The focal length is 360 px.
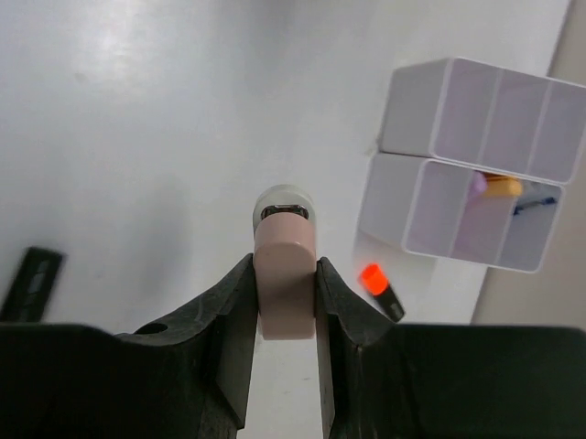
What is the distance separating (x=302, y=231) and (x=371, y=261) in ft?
1.07

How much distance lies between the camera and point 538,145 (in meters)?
0.39

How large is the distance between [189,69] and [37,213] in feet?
0.50

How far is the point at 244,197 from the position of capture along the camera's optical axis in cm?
32.7

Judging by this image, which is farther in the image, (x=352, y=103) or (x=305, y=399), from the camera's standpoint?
(x=305, y=399)

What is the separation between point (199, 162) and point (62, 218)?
107 millimetres

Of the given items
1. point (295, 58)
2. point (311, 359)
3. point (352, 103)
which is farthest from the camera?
point (311, 359)

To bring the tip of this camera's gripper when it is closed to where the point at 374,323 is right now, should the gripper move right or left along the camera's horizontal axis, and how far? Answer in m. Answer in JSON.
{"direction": "right", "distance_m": 0.022}

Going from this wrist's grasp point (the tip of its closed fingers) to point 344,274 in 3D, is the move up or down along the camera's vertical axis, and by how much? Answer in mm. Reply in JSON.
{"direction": "down", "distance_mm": 49}

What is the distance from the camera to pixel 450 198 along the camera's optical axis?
364 millimetres

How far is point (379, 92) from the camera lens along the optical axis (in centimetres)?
37.9

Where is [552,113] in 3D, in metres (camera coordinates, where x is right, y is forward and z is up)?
(0.267, 0.377, 0.110)

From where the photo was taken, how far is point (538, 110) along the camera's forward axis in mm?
349

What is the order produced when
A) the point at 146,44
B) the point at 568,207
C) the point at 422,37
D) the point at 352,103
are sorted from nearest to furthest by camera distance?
the point at 146,44 < the point at 352,103 < the point at 422,37 < the point at 568,207

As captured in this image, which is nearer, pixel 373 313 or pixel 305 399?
pixel 373 313

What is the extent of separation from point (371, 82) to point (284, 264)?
0.30 m

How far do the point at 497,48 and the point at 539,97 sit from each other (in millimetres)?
155

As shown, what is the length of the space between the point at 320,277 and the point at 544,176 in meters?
0.37

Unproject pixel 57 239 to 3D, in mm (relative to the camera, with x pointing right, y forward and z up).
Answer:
(-177, 258, -16)

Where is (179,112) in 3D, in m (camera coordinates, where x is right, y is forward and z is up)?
(-0.095, 0.280, 0.081)

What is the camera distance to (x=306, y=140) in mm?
346

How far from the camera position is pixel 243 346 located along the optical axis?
0.341 feet

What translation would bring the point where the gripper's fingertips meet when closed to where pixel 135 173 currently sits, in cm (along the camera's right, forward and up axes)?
(-12.1, 12.5, 5.3)

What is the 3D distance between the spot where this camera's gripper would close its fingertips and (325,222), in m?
0.24

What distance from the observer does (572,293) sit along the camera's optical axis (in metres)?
0.49

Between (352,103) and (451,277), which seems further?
(451,277)

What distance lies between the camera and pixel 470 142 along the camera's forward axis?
35.4 centimetres
